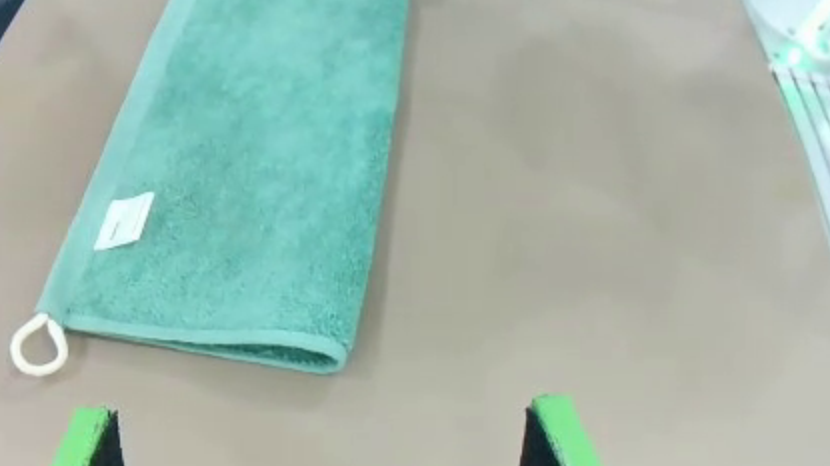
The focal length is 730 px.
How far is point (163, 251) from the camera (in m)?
0.38
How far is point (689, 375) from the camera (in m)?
0.35
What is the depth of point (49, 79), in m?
0.46
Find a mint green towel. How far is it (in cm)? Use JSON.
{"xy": [255, 119], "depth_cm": 43.5}
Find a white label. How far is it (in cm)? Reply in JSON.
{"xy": [127, 217], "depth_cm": 39.6}
